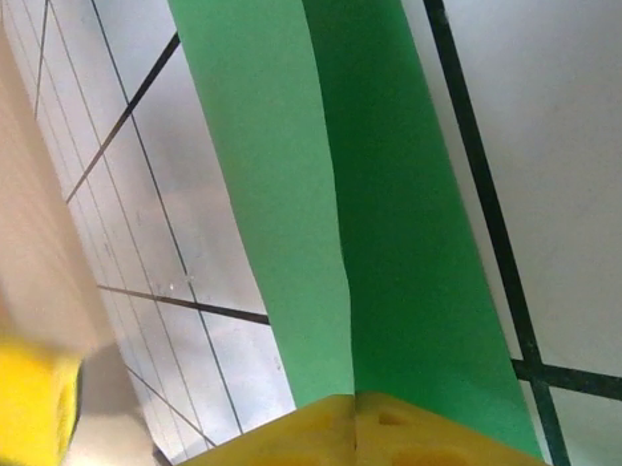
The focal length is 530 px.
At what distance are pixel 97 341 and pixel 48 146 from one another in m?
0.251

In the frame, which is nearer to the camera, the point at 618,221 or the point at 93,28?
the point at 618,221

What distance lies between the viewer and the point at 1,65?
0.649 meters

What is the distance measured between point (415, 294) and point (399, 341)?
10mm

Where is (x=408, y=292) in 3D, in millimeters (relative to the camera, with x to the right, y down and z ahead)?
(18, 11, 96)

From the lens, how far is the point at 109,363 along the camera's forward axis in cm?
68.3

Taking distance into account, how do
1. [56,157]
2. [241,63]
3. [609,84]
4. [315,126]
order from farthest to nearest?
[56,157], [241,63], [315,126], [609,84]

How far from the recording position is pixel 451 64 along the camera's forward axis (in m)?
0.082

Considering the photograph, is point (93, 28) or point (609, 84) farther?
point (93, 28)

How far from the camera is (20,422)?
6.44 inches

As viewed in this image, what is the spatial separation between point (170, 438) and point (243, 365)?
33.0 cm

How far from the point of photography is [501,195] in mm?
82

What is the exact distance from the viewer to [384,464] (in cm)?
6.6

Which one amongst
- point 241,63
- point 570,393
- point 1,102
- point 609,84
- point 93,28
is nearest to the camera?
point 609,84

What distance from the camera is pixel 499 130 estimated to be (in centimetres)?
7.8

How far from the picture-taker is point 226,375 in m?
0.259

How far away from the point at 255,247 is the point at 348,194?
7.6 centimetres

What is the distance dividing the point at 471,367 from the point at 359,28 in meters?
0.064

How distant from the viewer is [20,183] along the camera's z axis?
0.652 m

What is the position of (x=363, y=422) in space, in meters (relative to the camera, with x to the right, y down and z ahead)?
(0.008, 0.028, 0.077)

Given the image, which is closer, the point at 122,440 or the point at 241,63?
the point at 241,63

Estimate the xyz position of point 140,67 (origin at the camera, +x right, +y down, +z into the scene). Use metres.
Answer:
(-0.070, -0.069, 0.220)

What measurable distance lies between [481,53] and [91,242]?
1.710ft
